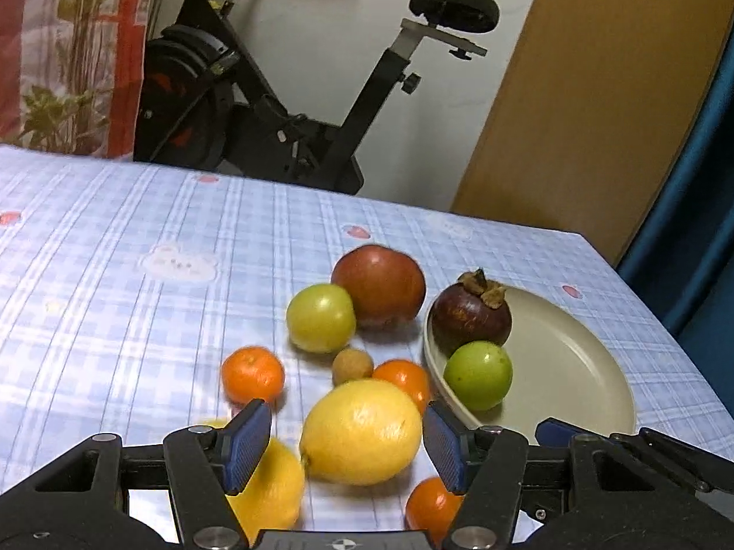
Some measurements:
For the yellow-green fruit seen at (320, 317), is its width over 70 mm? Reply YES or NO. NO
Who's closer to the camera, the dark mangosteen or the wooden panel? The dark mangosteen sits closer.
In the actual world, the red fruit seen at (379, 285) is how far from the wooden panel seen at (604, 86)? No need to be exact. That's roughly 549 mm.
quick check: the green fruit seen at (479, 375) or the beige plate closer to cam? Pretty sure it's the green fruit.
